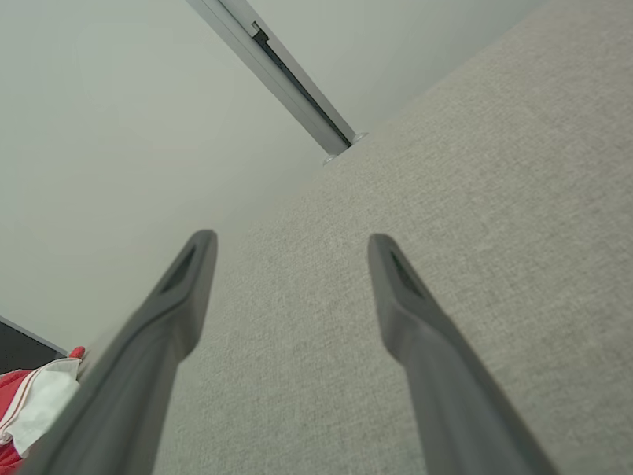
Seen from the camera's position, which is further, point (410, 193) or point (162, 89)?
point (162, 89)

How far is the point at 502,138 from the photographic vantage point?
250 millimetres

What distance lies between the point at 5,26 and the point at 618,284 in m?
0.835

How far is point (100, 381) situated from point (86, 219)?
2.905 feet

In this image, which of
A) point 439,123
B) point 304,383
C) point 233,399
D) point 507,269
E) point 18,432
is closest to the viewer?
point 507,269

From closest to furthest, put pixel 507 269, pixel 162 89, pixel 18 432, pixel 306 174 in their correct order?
pixel 507 269
pixel 18 432
pixel 162 89
pixel 306 174

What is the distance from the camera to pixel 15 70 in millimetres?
616

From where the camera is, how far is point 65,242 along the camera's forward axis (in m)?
0.857

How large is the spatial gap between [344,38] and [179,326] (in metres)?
0.625

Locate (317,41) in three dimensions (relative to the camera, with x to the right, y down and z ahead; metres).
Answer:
(0.001, -0.315, 0.604)

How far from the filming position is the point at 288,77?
2.129ft

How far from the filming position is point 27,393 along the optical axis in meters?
0.448

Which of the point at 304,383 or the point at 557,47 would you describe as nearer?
the point at 304,383

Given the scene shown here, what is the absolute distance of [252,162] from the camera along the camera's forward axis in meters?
0.733

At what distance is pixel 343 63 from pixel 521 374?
580 millimetres

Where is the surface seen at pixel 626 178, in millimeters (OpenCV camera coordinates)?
(143, -27, 179)

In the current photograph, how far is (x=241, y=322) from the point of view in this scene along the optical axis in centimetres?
31.5

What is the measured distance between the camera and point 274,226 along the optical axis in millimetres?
403

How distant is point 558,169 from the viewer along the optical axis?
0.675ft

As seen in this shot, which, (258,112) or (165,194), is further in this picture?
(165,194)

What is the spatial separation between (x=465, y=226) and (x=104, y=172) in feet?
2.424

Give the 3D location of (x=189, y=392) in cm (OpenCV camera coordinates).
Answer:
(-9.9, 12.0, 29.8)

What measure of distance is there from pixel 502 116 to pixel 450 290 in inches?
5.48
